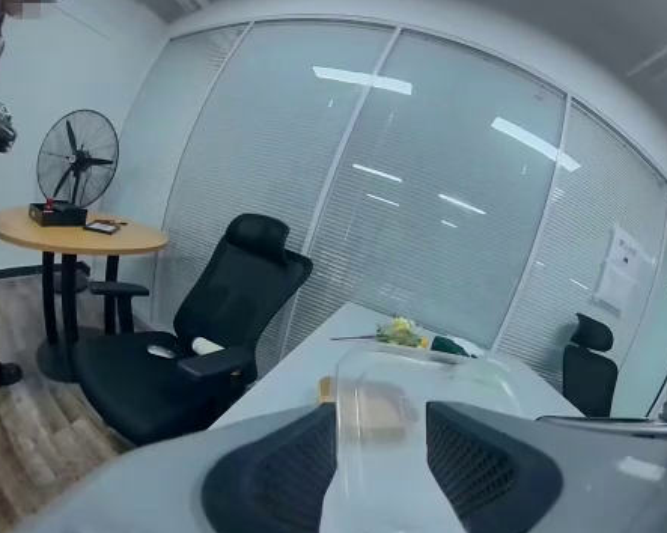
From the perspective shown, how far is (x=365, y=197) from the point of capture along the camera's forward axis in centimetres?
107.9

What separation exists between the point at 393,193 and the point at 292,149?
57.4 centimetres

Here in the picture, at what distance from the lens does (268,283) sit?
94.3 centimetres

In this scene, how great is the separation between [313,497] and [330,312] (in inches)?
42.53

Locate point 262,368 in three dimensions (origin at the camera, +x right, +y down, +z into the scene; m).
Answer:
(-0.424, 0.573, 1.235)

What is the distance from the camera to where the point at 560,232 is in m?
0.831

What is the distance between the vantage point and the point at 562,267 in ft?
2.726

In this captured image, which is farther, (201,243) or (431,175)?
(201,243)

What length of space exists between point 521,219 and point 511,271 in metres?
0.275

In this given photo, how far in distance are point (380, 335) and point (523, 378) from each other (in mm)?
650

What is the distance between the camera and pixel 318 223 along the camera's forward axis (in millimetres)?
1136

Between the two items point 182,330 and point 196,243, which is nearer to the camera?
point 182,330

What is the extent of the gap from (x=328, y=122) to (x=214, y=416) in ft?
4.396

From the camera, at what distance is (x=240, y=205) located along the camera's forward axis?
1.241m

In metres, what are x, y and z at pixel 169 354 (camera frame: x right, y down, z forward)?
(-0.625, 0.305, 0.746)

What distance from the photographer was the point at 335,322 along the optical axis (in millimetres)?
742

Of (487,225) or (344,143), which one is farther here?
(344,143)

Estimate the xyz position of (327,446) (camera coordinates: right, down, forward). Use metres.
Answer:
(-0.005, 0.074, 0.078)

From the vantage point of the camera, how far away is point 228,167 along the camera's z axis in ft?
4.129

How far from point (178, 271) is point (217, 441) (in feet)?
5.362

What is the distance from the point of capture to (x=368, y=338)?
2.214ft
